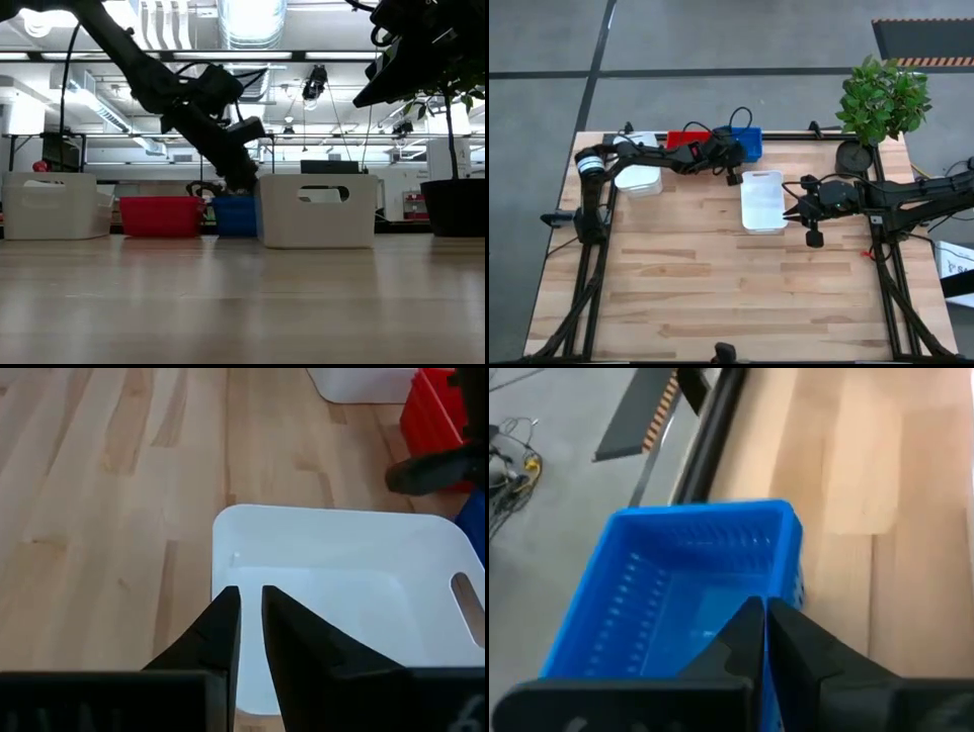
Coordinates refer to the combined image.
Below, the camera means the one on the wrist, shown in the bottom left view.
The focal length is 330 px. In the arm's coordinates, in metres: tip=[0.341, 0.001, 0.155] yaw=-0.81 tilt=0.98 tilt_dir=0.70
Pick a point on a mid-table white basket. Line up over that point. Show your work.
Mid-table white basket: at (351, 601)
Where the gripper would land: (222, 698)
Error right in the image ~ 0.114 m
Error up in the image ~ 0.082 m
Image right, in the arm's axes = (cos(yaw), sin(yaw)) = (cos(-0.81), sin(-0.81)) = (0.689, -0.724)
Image up, in the arm's axes = (-sin(yaw), cos(yaw)) = (0.724, 0.689)
Move = error right * image right + error up * image up = 0.114 * (0.689, -0.724) + 0.082 * (0.724, 0.689) = (0.138, -0.026) m
Goal = tip + move = (0.341, 0.001) + (0.138, -0.026) = (0.479, -0.025) m
Distance to move = sqrt(0.138**2 + (-0.026)**2) = 0.140 m
Already lined up (within 0.02 m)? 0.140 >= 0.02, so no
